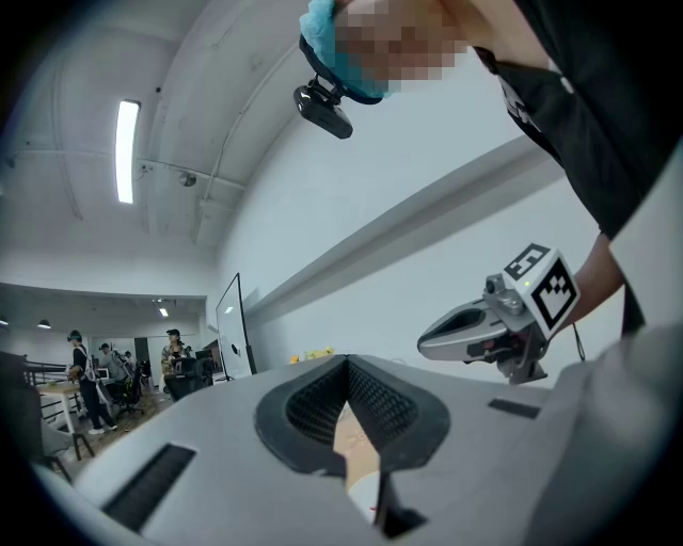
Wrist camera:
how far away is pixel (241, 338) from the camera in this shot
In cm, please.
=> The distance between the lens and pixel (241, 338) is 103.8 centimetres.
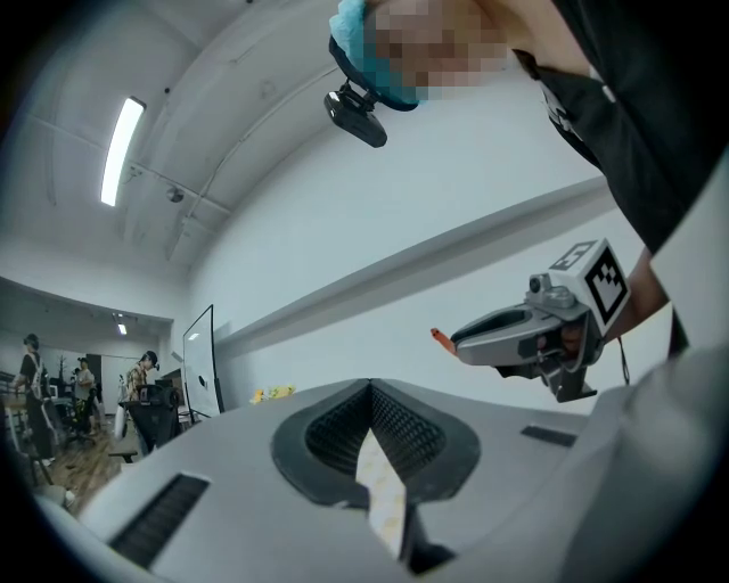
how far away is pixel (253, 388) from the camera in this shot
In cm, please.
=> The distance between the lens and pixel (253, 388) is 117.3 centimetres.
